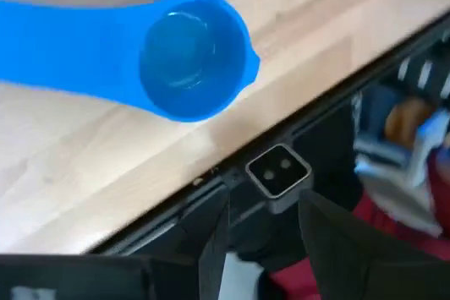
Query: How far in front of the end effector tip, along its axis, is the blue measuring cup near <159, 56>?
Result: Approx. 0.066 m.
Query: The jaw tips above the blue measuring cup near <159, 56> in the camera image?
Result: No.
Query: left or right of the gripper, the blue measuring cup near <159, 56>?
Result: I'm going with left.
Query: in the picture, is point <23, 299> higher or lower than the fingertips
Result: Point <23, 299> is lower in the picture.
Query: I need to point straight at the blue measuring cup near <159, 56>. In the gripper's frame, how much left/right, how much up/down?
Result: The gripper should go 0.054 m to the left and 0.053 m up.
